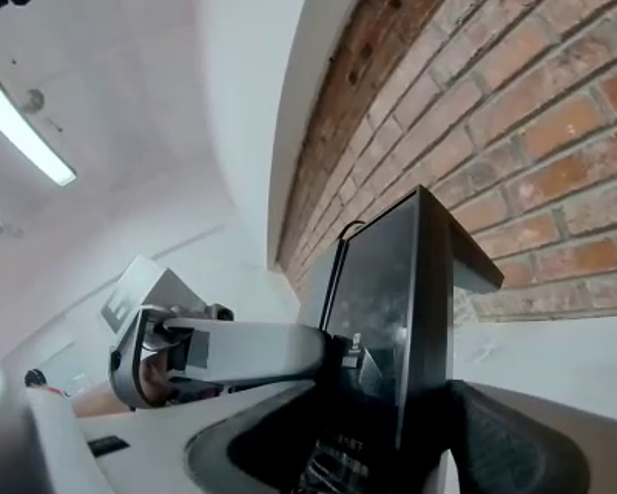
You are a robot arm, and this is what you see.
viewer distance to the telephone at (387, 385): 0.07m
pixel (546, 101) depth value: 0.17m
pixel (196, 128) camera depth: 2.67m
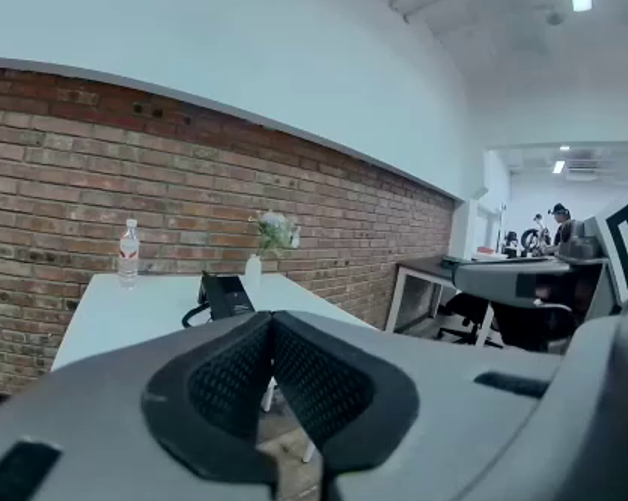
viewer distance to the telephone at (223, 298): 0.60m
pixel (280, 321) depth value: 0.11m
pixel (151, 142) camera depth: 0.63m
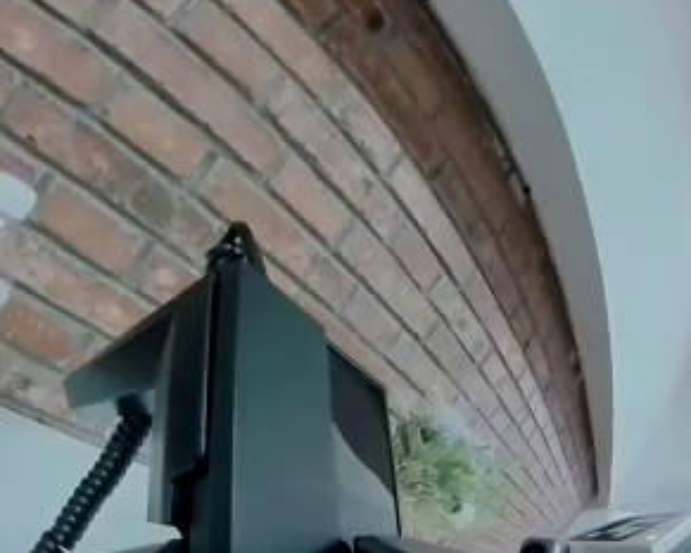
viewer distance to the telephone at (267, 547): 0.07m
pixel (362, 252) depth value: 0.50m
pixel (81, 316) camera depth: 0.31m
